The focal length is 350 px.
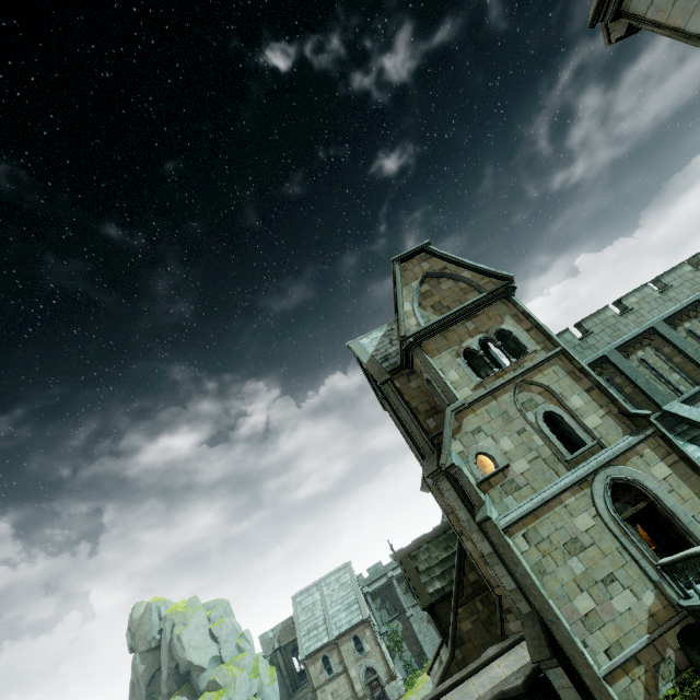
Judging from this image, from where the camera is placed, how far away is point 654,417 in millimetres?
16375

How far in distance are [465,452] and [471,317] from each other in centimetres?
678

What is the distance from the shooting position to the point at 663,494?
1268 cm

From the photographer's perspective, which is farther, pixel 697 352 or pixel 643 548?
pixel 697 352

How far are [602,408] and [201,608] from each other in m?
52.2

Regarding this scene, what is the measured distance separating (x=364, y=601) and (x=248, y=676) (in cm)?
1525

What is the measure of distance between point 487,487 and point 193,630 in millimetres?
47416

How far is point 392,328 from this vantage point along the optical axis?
22.5 meters

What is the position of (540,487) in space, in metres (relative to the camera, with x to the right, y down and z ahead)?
(7.41, 5.33, 13.59)

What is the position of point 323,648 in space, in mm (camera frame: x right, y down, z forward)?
(-3005, 33424, 39250)

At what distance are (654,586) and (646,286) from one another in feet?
51.1

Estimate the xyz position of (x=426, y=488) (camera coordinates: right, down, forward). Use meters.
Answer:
(4.30, 7.82, 19.78)

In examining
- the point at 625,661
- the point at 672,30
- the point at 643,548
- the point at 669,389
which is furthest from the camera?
the point at 669,389

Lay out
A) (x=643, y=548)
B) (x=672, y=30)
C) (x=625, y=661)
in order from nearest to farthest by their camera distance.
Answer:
1. (x=672, y=30)
2. (x=625, y=661)
3. (x=643, y=548)

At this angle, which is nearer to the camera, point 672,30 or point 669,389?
point 672,30

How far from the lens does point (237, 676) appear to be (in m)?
38.7

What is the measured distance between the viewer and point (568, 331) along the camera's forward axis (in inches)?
750

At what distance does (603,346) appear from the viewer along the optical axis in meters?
18.4

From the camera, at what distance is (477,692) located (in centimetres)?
1386

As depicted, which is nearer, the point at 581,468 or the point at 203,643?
the point at 581,468

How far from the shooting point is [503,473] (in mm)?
14016

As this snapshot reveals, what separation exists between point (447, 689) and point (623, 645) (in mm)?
8252

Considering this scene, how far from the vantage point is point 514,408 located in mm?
15188
